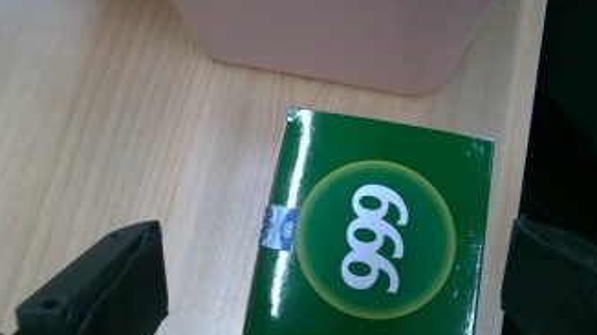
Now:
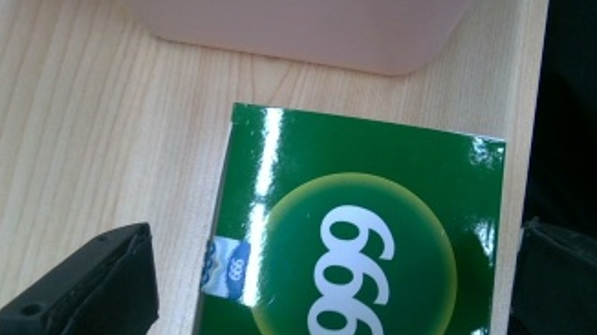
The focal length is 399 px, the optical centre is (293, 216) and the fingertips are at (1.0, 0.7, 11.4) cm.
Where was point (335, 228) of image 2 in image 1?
[363, 200]
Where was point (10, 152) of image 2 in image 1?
[88, 150]
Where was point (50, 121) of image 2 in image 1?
[122, 126]
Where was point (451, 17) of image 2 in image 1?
[456, 47]
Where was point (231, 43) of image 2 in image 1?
[276, 64]
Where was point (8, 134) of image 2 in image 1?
[88, 135]
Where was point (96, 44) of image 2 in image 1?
[162, 64]
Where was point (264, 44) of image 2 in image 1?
[303, 67]
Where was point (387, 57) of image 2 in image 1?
[405, 77]
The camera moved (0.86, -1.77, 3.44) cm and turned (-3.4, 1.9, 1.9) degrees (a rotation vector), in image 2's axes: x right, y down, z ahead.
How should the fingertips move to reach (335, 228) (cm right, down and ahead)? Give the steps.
Match in image 1: (363, 200)
Lens distortion: small
Corrected for the turn = (363, 200) rotated by (3.4, -1.9, -1.9) degrees = (349, 174)
Parallax in y = 174 - 228 = -54 px
Pixels from centre = 174 - 216 = -42 px
Depth = (focal length * move down - pixels from centre * move ahead) / parallax = (399 * (-1.77) - (-42) * 3.44) / (-54) = (-706.23 - (-144.48)) / (-54) = -561.75 / (-54) = 10.4 cm
Right of the camera = (x - centre x) * depth / focal length = (335 - 293) * 10.4 / 399 = 1.1 cm
Down from the camera = (y - centre y) * depth / focal length = (228 - 216) * 10.4 / 399 = 0.3 cm
Offset = (right, down, depth) - fingertips = (1.1, 0.3, 10.4) - (1.0, 0.7, 11.4) = (0.1, -0.4, -1.0) cm
Between the fingers? yes
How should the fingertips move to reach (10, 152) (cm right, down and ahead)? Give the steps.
Match in image 1: (88, 150)
Lens distortion: small
Corrected for the turn = (88, 150) rotated by (3.4, -1.9, -1.9) degrees = (66, 131)
Parallax in x = 66 - 10 = 56 px
Pixels from centre = 66 - 293 = -227 px
Depth = (focal length * move right - pixels from centre * move ahead) / parallax = (399 * 0.86 - (-227) * 3.44) / 56 = (343.14 - (-780.88)) / 56 = 1124.02 / 56 = 20.1 cm
Right of the camera ≈ -14.5 cm
Down from the camera ≈ -3.2 cm
Offset = (right, down, depth) - fingertips = (-14.5, -3.2, 20.1) - (1.0, 0.7, 11.4) = (-15.5, -3.9, 8.7) cm
Between the fingers? no
